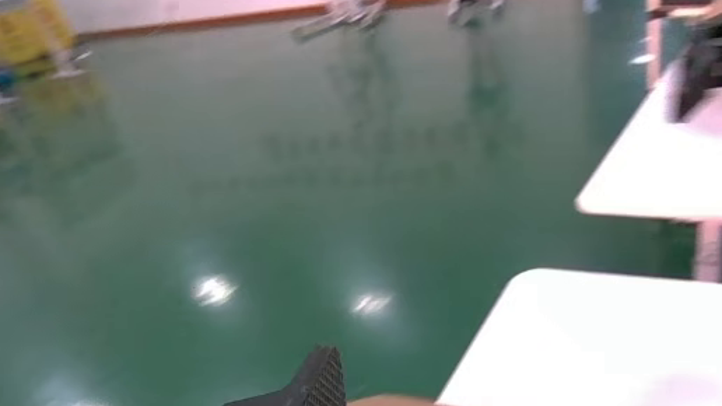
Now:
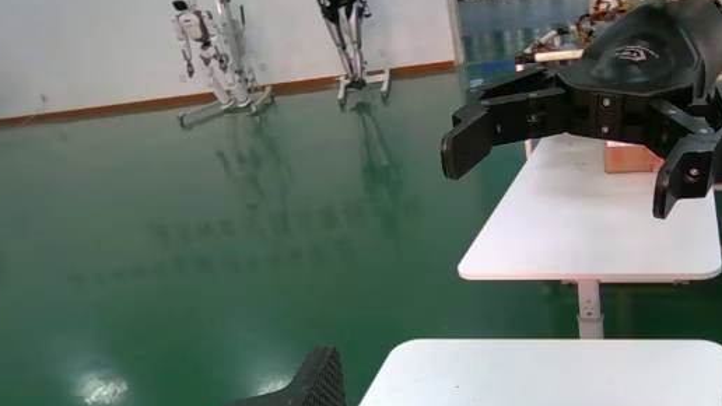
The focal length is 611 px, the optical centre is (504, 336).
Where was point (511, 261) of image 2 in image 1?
[634, 198]
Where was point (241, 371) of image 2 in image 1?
[351, 286]
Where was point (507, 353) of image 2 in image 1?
[627, 291]
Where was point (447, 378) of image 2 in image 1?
[566, 311]
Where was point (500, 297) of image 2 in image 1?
[605, 232]
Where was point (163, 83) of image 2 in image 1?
out of view
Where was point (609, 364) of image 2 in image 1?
out of view
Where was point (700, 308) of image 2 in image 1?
out of view
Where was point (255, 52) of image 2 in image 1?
out of view
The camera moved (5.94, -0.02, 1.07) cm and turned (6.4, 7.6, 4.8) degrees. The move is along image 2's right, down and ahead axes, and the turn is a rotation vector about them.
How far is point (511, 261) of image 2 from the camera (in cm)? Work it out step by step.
Same point in image 1: (634, 198)
Lens distortion: small
With the camera's turn undone = (634, 198) rotated by (-6.4, -7.6, -4.8) degrees = (541, 263)
Shift in x = 541 - 511 = 30 px
Pixels from centre = 541 - 504 = 37 px
Depth = (focal length * move right - pixels from centre * move ahead) / shift = (611 * 5.94 - 37 * 1.07) / 30 = (3629.34 - 39.59) / 30 = 3589.75 / 30 = 119.7 cm
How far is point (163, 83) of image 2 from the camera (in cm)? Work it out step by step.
Same point in image 1: out of view, so can't triangulate
Depth ≈ 431.3 cm
